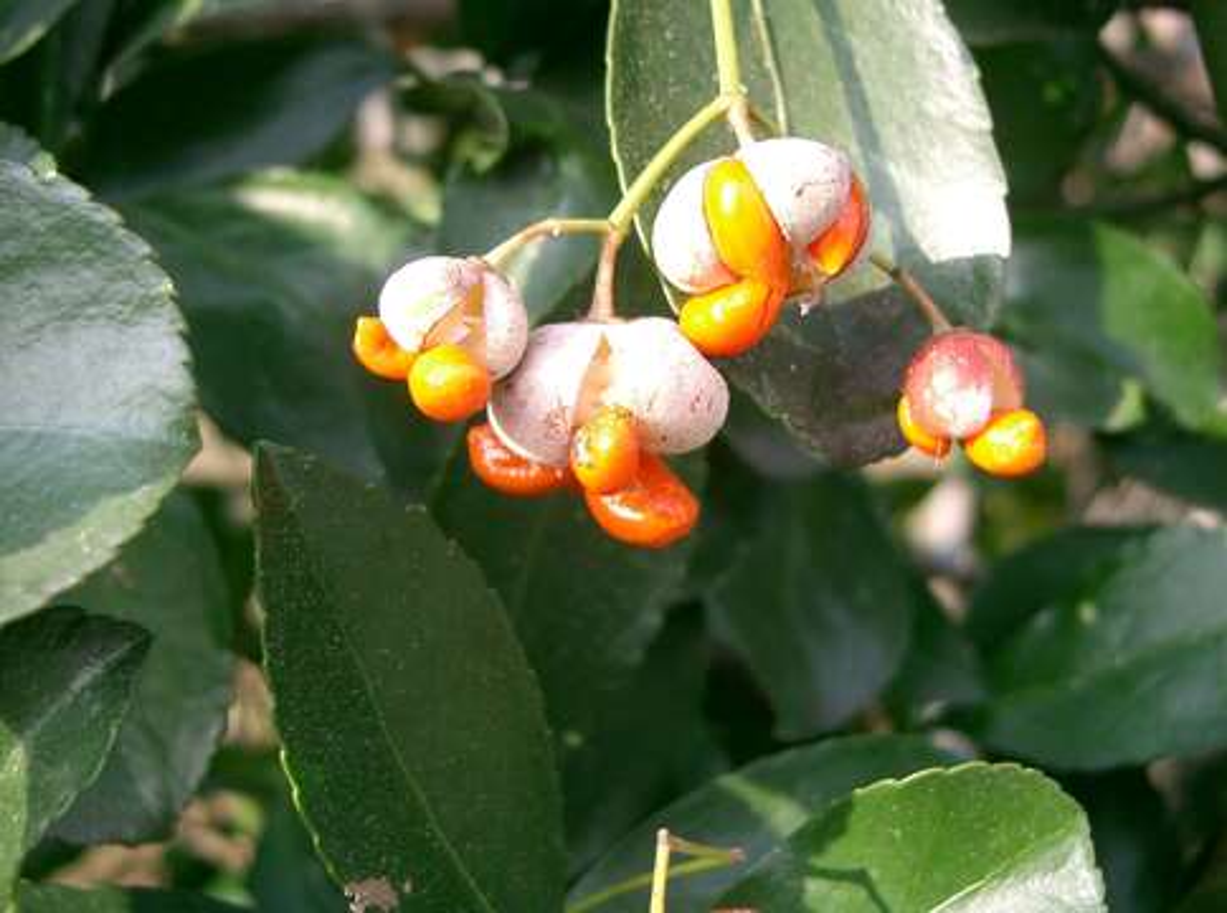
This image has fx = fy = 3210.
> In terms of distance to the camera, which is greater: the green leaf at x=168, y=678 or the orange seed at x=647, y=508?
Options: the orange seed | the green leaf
the green leaf
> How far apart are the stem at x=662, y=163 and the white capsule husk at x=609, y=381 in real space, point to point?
1.2 cm
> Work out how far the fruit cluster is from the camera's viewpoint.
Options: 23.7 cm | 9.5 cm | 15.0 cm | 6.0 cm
15.0 cm
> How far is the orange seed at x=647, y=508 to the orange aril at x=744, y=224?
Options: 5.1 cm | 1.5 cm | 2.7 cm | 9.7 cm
1.5 cm
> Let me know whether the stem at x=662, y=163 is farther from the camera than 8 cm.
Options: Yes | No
Yes
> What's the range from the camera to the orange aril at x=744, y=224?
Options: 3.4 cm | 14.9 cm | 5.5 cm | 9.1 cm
14.9 cm
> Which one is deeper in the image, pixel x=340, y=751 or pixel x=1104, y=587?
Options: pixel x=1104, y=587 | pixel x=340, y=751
pixel x=1104, y=587
